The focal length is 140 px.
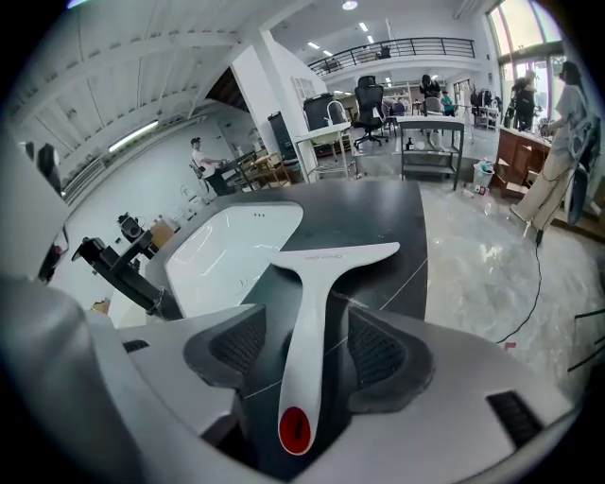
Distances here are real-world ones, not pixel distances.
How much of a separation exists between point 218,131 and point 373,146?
4.738m

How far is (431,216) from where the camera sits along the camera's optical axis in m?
1.050

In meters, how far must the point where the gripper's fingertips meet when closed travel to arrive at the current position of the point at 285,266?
0.054

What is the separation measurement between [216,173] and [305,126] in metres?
2.164

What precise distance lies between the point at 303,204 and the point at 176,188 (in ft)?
16.135

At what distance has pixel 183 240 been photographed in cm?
42.3

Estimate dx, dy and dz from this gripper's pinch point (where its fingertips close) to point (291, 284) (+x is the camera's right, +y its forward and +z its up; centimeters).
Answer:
(-0.7, 5.3, 0.1)

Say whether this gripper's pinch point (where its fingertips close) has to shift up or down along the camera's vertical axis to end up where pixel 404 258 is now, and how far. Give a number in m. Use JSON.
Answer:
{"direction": "up", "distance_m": 0.032}

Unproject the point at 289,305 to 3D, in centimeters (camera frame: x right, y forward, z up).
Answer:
(-1.5, 14.0, -7.0)

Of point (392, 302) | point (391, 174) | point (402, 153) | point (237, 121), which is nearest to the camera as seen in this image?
point (392, 302)

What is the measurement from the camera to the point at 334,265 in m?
0.127

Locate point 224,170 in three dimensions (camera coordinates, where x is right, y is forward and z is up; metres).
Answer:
(-1.688, 2.661, 1.439)

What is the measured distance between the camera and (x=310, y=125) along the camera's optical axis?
194.1 centimetres

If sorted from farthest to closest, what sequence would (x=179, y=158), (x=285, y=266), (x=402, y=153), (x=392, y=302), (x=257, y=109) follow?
(x=179, y=158) > (x=257, y=109) > (x=402, y=153) > (x=285, y=266) > (x=392, y=302)

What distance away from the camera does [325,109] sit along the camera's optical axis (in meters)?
1.666

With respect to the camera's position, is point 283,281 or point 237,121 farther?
point 237,121

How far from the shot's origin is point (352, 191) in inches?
10.34

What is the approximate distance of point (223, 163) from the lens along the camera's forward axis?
2650 mm

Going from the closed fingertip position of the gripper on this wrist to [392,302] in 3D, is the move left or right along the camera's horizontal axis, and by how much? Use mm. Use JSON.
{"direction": "right", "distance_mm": 85}

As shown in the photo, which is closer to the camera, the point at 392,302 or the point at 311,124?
the point at 392,302

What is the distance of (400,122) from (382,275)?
1746 mm

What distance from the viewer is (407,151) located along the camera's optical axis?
127.0 cm

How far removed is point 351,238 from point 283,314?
0.121 meters

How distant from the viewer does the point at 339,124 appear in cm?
156.9

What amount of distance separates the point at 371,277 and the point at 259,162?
2353mm

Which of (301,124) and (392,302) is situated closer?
(392,302)

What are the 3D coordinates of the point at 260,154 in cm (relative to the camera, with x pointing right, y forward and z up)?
(-88.6, 261.8, 170.7)
